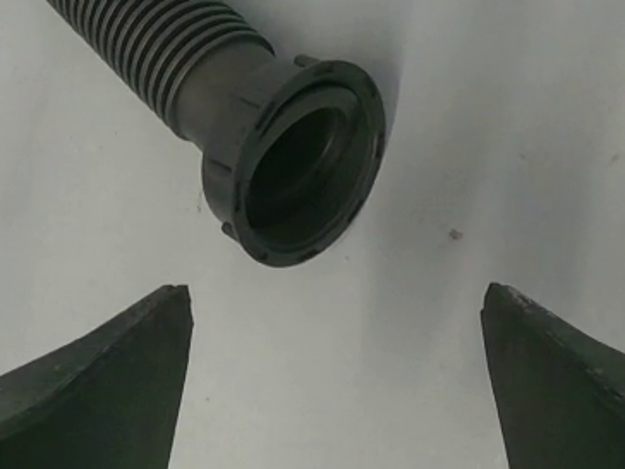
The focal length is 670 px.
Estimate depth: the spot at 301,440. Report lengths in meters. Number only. 0.266
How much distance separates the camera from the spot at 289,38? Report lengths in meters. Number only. 0.260
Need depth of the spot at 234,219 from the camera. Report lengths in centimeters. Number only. 20.8
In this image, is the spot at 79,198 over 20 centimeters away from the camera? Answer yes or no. Yes.
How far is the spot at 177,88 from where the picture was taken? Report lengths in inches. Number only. 8.9
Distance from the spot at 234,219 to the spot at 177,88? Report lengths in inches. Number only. 2.1
